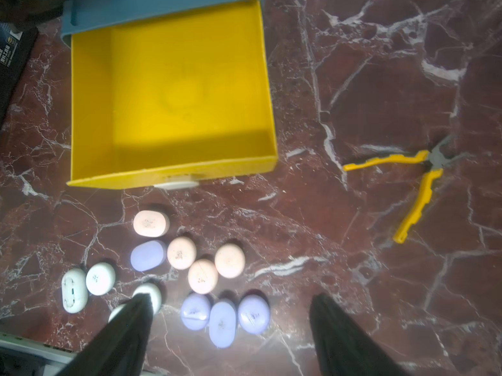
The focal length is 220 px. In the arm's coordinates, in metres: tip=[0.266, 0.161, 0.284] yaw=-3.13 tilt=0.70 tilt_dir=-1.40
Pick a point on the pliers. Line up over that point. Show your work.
Pliers: pixel (434, 157)
Where the gripper would land: (252, 252)
Gap right in the picture ~ 0.283 m
Gap up in the picture ~ 0.137 m
Picture right, in the arm's axes = (cos(yaw), sin(yaw)) = (cos(-3.13), sin(-3.13)) = (-1.000, -0.012)
Picture up, in the arm's axes = (-sin(yaw), cos(yaw)) = (0.012, -1.000)
Move = gap right * picture right + gap up * picture up = 0.283 * (-1.000, -0.012) + 0.137 * (0.012, -1.000) = (-0.281, -0.140) m
Target = tip + move = (0.266, 0.161) + (-0.281, -0.140) = (-0.015, 0.021) m
Length of the move = sqrt((-0.281)**2 + (-0.140)**2) = 0.314 m
Lined up before the move (within 0.02 m)? 0.314 >= 0.02, so no
